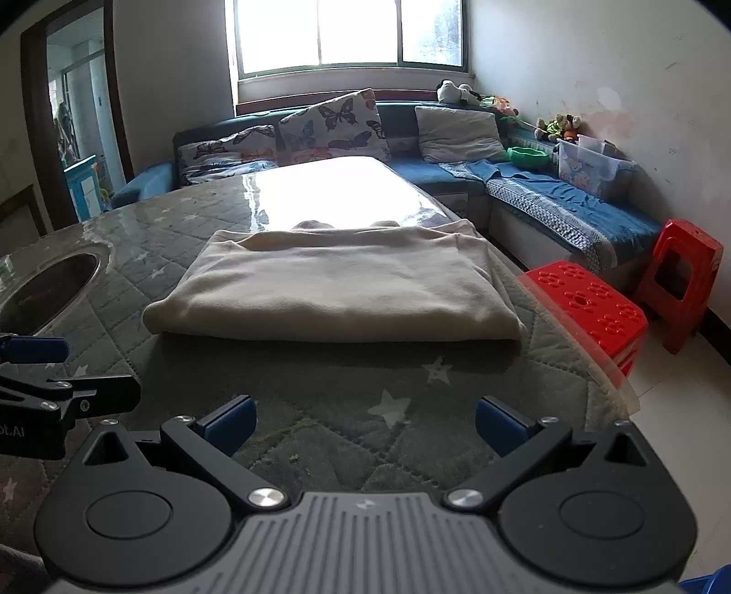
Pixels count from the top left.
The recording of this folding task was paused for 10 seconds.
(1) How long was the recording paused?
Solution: The recording was paused for 10 seconds.
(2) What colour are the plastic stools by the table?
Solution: The plastic stools are red.
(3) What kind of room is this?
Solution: A living room
(4) Estimate depth: the spot at 460,58. In millimeters, please. Digits only.
Solution: 2393
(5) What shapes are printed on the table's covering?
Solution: The table's covering is printed with pale stars.
